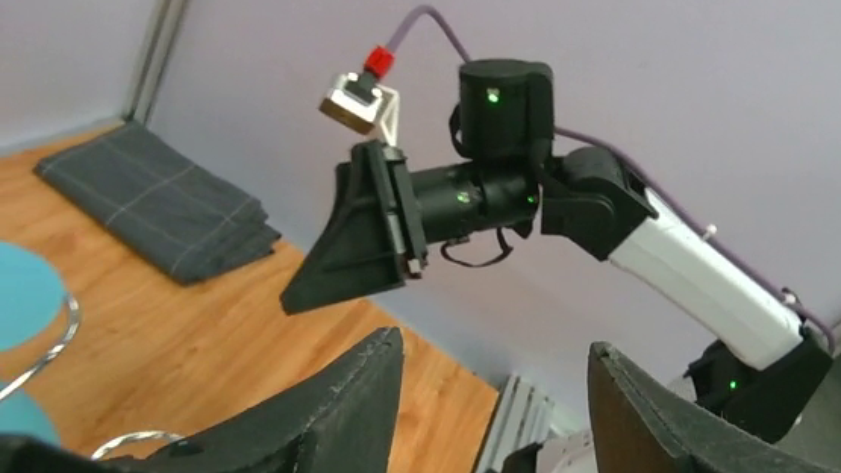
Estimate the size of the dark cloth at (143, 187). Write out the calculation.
Real size ≈ 26.0 cm
Edges: (83, 144), (247, 263)
Size in the image = √((247 - 83)² + (263 - 144)²) = 203 px
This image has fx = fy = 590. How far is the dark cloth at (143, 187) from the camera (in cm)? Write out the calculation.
Distance = focal length · real size / size in the image = 590 · 26.0 / 203 = 75.6 cm
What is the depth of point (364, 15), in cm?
78.4
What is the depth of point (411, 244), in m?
0.41
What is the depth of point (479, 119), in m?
0.42
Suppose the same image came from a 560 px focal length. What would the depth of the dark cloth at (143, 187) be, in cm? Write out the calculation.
Distance = focal length · real size / size in the image = 560 · 26.0 / 203 = 71.7 cm
